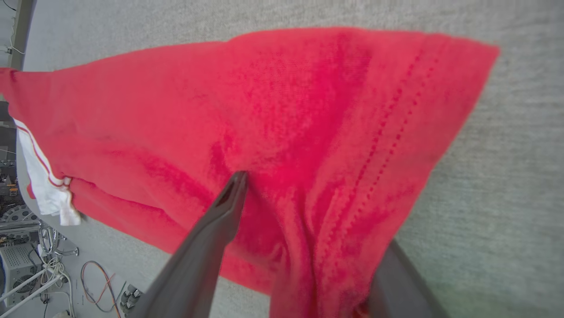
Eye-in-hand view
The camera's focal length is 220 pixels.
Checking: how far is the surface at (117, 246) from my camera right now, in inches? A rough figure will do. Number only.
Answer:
7
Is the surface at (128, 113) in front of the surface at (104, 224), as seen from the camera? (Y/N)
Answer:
Y
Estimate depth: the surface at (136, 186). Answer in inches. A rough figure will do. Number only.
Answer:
6
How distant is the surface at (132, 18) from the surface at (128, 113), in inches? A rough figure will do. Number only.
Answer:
2
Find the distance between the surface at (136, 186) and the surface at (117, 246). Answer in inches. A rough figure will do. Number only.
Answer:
3
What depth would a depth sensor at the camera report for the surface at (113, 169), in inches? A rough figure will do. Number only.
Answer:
6
